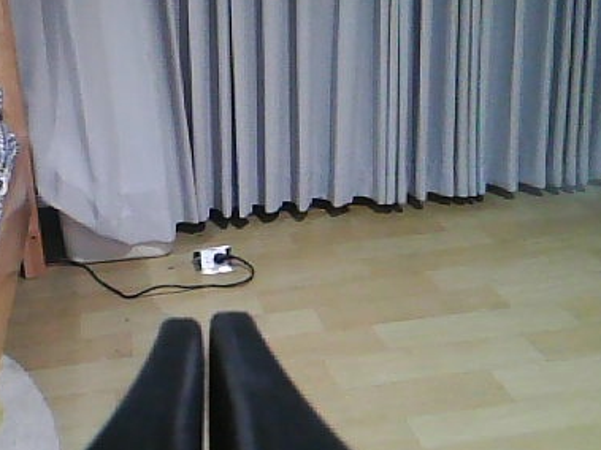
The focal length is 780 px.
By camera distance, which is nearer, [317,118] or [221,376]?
[221,376]

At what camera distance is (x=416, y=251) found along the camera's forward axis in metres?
2.457

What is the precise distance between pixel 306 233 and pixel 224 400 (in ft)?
8.163

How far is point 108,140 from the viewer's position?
225.6cm

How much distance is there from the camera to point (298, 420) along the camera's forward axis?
9.0 centimetres

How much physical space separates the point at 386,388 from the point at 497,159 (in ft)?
4.093

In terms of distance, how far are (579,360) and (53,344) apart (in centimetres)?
124.3

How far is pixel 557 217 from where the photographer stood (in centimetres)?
268.0

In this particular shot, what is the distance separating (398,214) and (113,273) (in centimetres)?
98.4

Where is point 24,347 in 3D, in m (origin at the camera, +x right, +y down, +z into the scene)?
(-0.691, 0.311, 1.942)

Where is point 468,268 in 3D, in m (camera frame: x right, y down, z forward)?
(0.473, 0.121, 2.348)

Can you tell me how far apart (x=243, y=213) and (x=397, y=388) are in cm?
97.3

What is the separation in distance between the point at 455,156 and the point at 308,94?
0.559 meters

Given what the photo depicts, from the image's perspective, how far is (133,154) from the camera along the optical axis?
230.1 cm

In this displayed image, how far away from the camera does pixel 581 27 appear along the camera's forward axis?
2.682 m

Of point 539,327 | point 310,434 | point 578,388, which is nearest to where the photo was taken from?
point 310,434

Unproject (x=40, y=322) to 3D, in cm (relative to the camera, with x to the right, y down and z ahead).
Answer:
(-69.2, 26.3, 206.4)

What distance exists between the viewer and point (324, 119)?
2.612m

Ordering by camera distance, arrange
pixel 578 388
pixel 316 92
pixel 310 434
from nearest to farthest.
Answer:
pixel 310 434 < pixel 578 388 < pixel 316 92

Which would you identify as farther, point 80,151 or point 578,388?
point 80,151

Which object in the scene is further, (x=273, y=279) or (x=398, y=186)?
(x=398, y=186)

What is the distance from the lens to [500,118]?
8.965ft

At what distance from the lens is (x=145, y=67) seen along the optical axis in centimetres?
225.0
